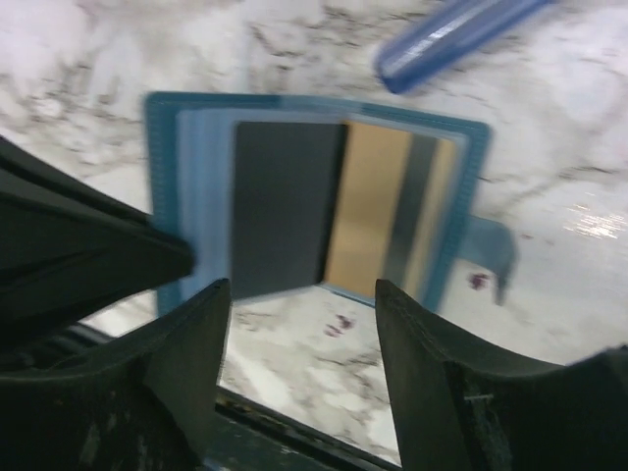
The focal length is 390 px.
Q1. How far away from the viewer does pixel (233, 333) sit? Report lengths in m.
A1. 0.271

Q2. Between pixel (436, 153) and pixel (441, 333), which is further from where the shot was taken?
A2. pixel (436, 153)

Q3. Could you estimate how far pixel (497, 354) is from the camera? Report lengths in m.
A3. 0.075

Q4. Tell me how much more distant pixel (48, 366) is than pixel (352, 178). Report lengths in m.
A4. 0.205

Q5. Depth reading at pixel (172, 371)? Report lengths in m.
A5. 0.088

